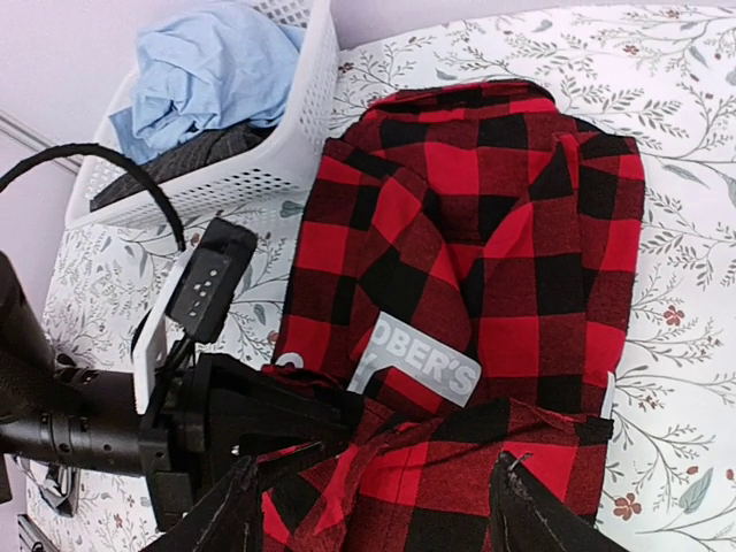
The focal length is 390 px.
Q: To move the blue cloth seen at (215,63) away from the middle of the image, do I slide it left or right?
(A) left
(B) right
A: A
Q: Would a small pan to the left move the blue cloth seen at (215,63) closer to the edge of the picture?
(A) yes
(B) no
A: B
